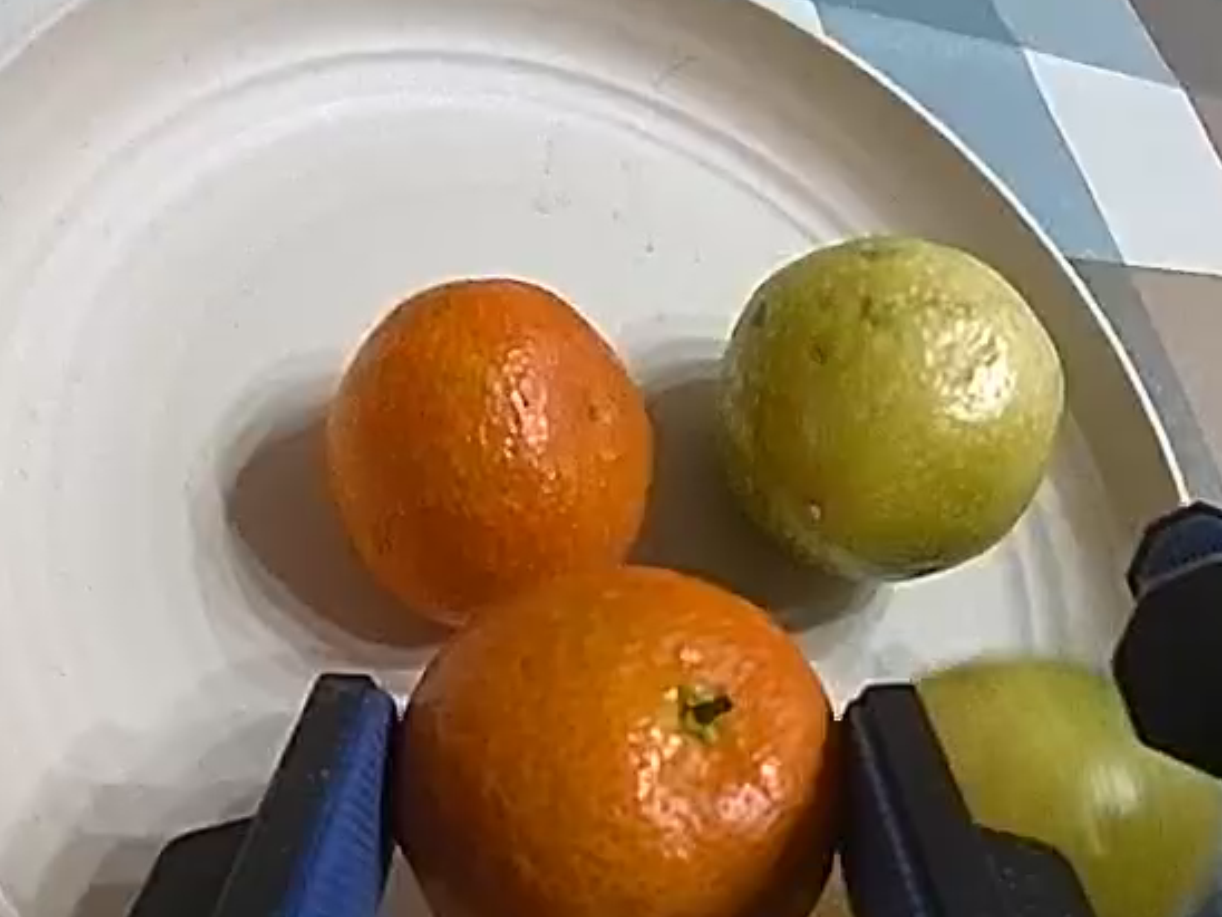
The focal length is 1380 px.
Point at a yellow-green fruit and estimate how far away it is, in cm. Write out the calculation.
Position in the image: (888, 402)
Edges: (840, 577), (936, 241)
Size in the image = √((936 − 840)² + (577 − 241)²) = 349 px
Physical size ≈ 5.5 cm
Distance from the camera = focal length × physical size / size in the image = 1380 × 5.5 / 349 = 21.7 cm
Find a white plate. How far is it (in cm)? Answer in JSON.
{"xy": [39, 300], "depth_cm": 19.7}
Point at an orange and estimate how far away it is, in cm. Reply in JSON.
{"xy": [629, 784], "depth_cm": 11.5}
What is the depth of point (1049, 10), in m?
0.41
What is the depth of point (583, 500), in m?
0.18
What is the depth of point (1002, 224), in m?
0.28
